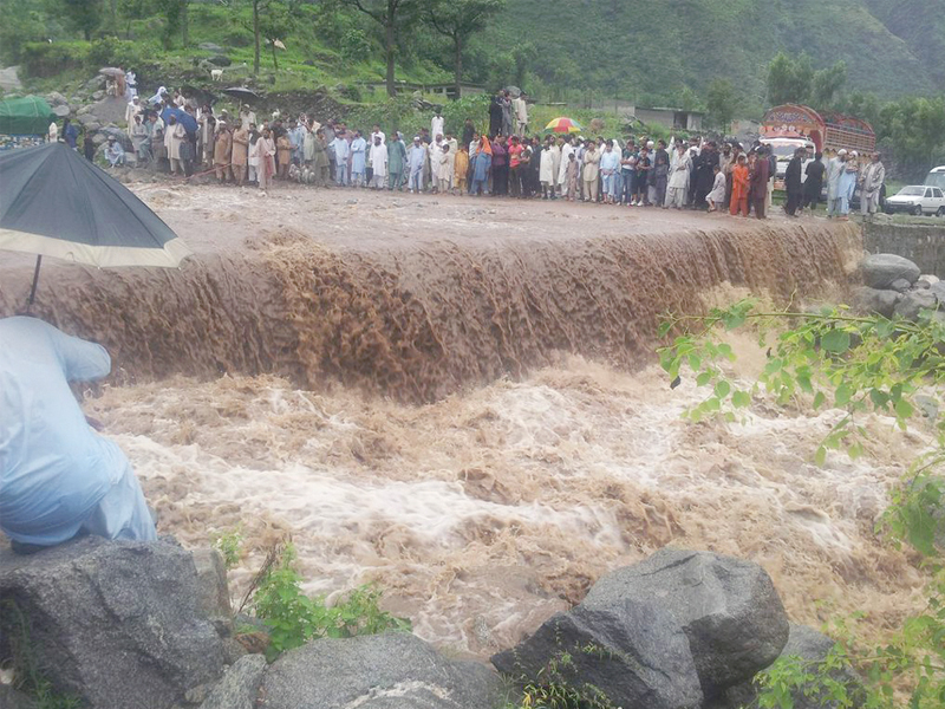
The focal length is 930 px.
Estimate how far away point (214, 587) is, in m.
3.576
